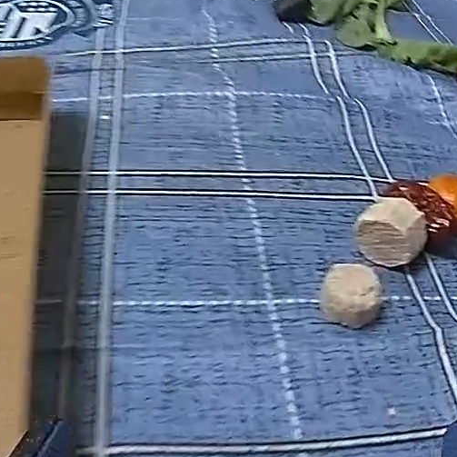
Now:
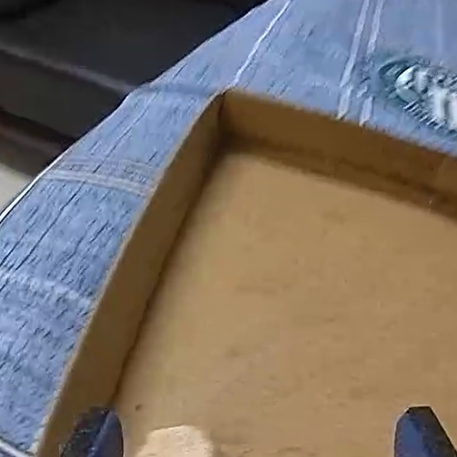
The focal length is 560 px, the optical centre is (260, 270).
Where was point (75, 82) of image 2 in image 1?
out of view
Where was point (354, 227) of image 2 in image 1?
out of view
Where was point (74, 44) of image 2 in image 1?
out of view
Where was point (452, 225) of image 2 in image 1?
out of view
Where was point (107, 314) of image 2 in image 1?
out of view
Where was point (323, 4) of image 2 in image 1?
out of view
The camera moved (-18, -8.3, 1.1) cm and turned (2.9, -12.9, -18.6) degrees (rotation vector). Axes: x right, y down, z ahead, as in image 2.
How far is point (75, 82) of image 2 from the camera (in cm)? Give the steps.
In image 1: out of view, so can't triangulate
Depth by eye ≈ 101.5 cm
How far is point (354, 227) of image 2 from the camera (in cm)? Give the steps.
In image 1: out of view, so can't triangulate
Depth by eye ≈ 28.4 cm
